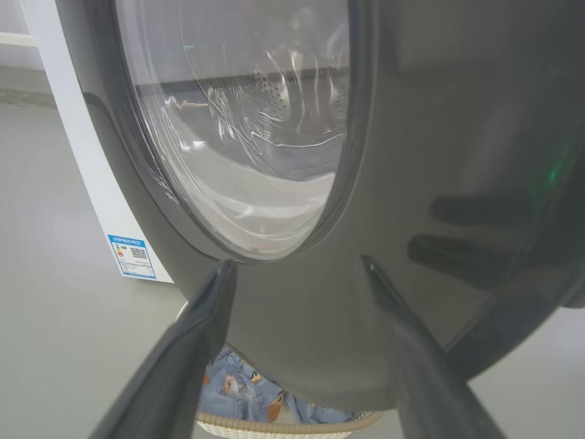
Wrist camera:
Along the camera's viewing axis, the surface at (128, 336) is 20.9 inches out.
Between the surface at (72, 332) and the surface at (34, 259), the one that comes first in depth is the surface at (72, 332).
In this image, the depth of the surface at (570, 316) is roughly 25.7 inches.
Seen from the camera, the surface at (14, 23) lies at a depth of 40.4 inches.
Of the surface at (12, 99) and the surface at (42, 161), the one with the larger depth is the surface at (12, 99).
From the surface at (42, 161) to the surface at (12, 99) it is 19.2 inches.
